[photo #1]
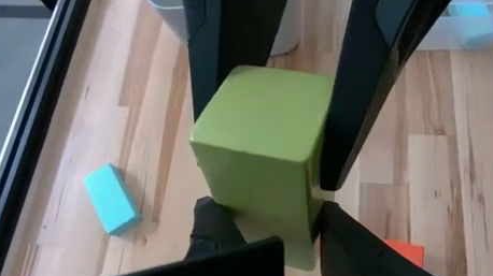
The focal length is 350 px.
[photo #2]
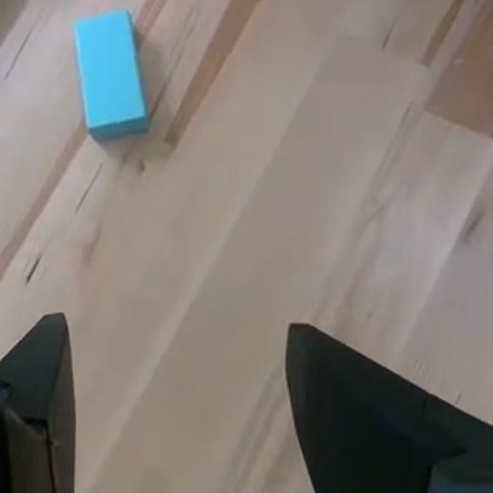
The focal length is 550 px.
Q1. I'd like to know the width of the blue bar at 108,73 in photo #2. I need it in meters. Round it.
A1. 0.03

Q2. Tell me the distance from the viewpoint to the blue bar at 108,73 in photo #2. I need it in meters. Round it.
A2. 0.26

